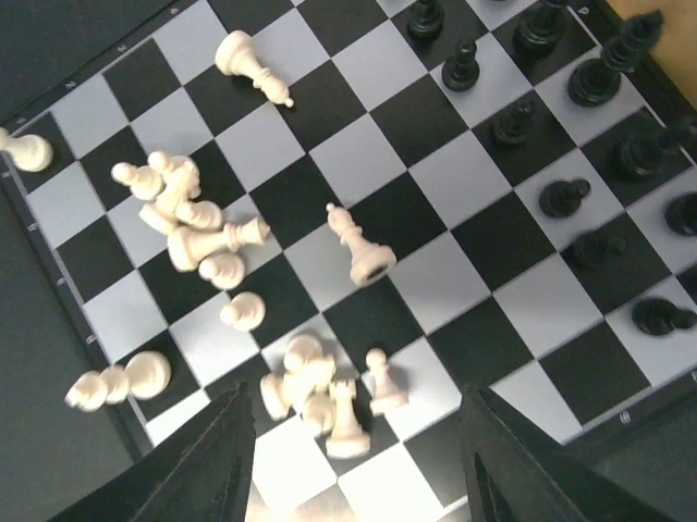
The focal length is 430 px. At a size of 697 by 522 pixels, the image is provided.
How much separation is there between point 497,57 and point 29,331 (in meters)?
0.255

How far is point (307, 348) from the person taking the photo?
174 mm

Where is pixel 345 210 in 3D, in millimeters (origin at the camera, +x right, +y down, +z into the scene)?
(1, -22, 179)

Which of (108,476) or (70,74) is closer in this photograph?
(108,476)

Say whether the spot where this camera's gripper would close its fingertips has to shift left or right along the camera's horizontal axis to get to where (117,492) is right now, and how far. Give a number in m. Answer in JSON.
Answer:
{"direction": "left", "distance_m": 0.032}

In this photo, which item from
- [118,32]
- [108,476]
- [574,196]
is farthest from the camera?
[118,32]

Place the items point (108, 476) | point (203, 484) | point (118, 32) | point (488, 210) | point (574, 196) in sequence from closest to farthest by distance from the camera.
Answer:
point (203, 484), point (574, 196), point (488, 210), point (108, 476), point (118, 32)

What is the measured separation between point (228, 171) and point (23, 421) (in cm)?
16.1

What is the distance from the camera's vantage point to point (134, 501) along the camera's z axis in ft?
0.172

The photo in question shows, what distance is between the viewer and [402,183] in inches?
7.17

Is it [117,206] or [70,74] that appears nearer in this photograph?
[117,206]

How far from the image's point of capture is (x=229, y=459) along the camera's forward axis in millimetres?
78

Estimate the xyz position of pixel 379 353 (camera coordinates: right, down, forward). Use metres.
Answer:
(0.014, 0.037, 0.173)

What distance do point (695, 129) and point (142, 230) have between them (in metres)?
0.220

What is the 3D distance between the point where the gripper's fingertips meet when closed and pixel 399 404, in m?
0.073

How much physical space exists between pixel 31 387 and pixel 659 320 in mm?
280

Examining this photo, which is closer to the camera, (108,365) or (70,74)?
(108,365)

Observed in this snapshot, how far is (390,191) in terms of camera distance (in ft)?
0.599

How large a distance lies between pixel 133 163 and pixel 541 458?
20.3 cm

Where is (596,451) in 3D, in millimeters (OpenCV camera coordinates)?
(99, 75, 165)

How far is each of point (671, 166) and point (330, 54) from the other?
0.150 metres

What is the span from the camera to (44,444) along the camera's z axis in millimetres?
206

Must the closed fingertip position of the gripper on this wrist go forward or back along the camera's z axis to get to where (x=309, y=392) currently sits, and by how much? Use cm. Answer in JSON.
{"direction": "forward", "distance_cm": 7.8}

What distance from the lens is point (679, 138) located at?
0.472ft

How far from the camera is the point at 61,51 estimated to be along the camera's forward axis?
0.228 metres

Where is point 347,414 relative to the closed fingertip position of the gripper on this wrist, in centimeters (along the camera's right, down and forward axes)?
(-0.1, 2.7, 7.3)

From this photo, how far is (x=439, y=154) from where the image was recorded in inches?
7.13
